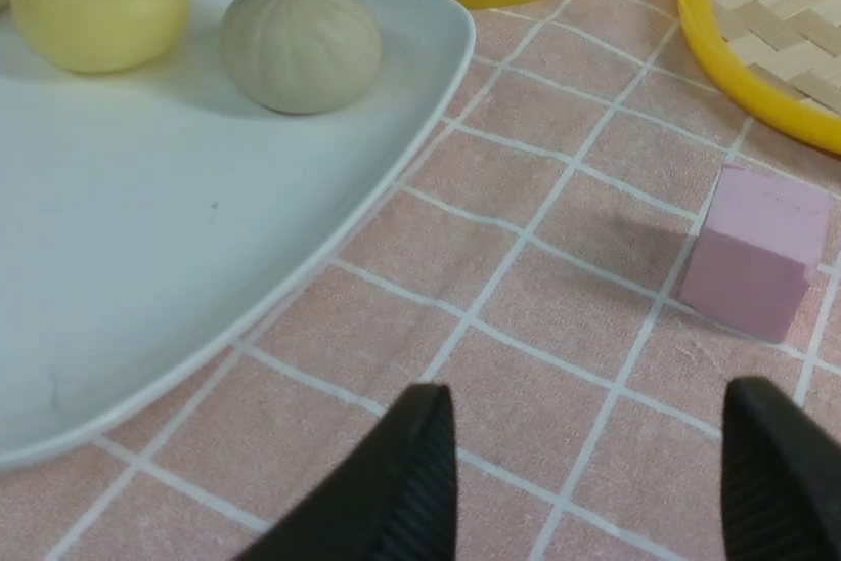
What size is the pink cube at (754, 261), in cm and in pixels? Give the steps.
Real size ≈ 4.8 cm
Edges: (731, 326), (784, 179)
Size in the image = √((784 - 731)² + (326 - 179)²) = 156 px
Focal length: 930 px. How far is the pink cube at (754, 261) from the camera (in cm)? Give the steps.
Distance = focal length × real size / size in the image = 930 × 4.8 / 156 = 28.6 cm
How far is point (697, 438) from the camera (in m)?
0.257
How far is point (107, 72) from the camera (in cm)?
31.6
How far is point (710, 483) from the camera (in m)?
0.248
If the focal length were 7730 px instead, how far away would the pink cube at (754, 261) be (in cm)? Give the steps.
Distance = focal length × real size / size in the image = 7730 × 4.8 / 156 = 237.8 cm
